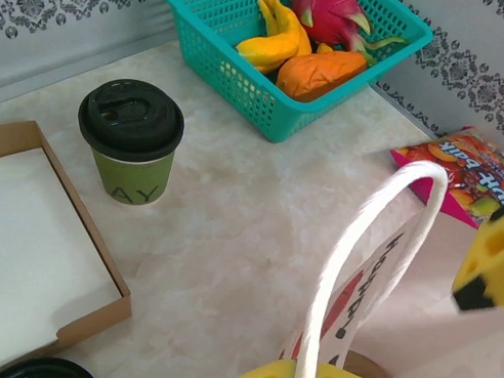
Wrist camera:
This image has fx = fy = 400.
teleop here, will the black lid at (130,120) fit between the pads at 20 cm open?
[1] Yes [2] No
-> 1
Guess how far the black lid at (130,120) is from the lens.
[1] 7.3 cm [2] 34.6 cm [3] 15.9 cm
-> 2
